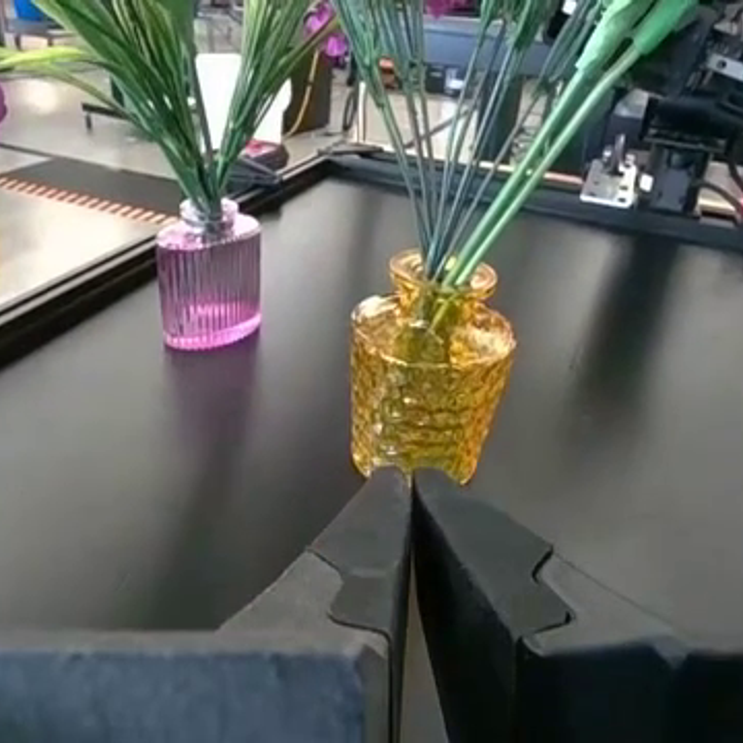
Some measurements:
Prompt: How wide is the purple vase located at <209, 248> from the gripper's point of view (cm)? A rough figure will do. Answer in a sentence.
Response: From the image, the width of the purple vase located at <209, 248> is estimated at 6 cm.

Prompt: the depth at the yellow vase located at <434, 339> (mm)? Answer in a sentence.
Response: Along the camera's viewing axis, the yellow vase located at <434, 339> is 279 mm out.

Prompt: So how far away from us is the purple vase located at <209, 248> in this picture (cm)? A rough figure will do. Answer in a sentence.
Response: From the viewpoint of this photo, the purple vase located at <209, 248> is 38 cm away.

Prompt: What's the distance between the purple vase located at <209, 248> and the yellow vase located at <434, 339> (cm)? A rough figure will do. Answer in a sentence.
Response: In the real scene, the purple vase located at <209, 248> and the yellow vase located at <434, 339> are separated by 17 cm, point to point.

